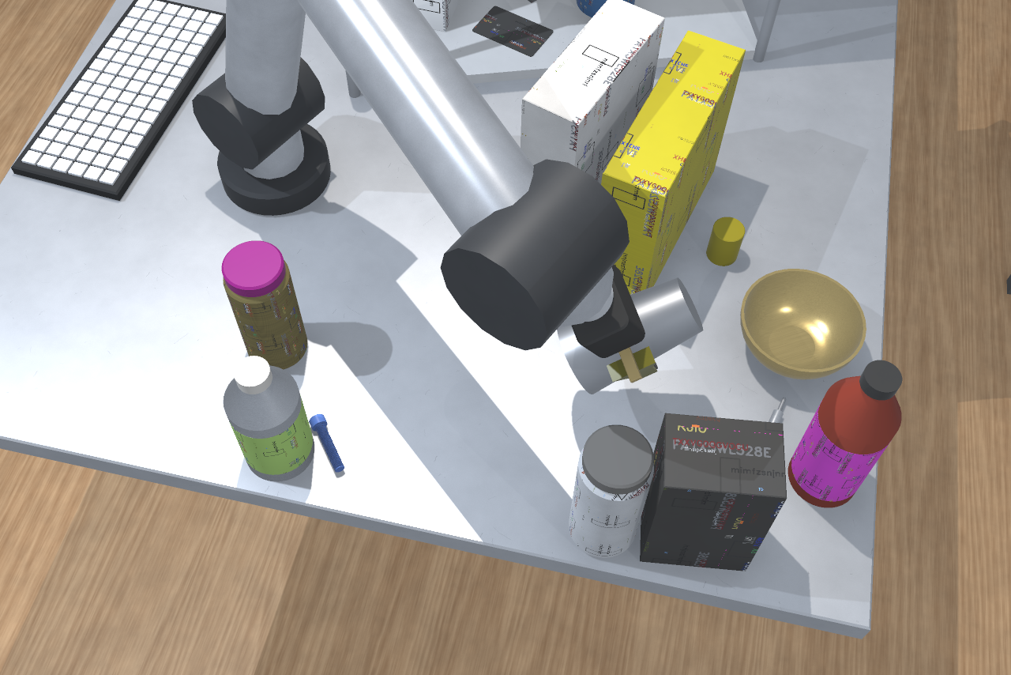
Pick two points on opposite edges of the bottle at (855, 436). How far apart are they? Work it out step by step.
True size ≈ 6.4 cm
Opposite edges: (816, 410), (881, 454)
Apparent size = √((881 - 816)² + (454 - 410)²) = 78 px
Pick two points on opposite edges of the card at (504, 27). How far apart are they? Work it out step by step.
True size ≈ 8.3 cm
Opposite edges: (483, 18), (543, 44)
Apparent size = √((543 - 483)² + (44 - 18)²) = 65 px
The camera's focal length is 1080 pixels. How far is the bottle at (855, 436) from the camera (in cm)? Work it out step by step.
Distance = focal length × true size / apparent size = 1080 × 6.4 / 78 = 88.6 cm
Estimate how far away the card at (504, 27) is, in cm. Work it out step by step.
Distance = focal length × true size / apparent size = 1080 × 8.3 / 65 = 137.9 cm
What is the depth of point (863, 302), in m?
1.122
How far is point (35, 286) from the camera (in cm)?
111.9
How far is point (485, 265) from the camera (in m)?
0.704
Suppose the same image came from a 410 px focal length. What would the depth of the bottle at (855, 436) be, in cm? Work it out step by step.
Distance = focal length × true size / apparent size = 410 × 6.4 / 78 = 33.6 cm
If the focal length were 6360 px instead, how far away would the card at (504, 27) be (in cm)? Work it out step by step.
Distance = focal length × true size / apparent size = 6360 × 8.3 / 65 = 812.1 cm
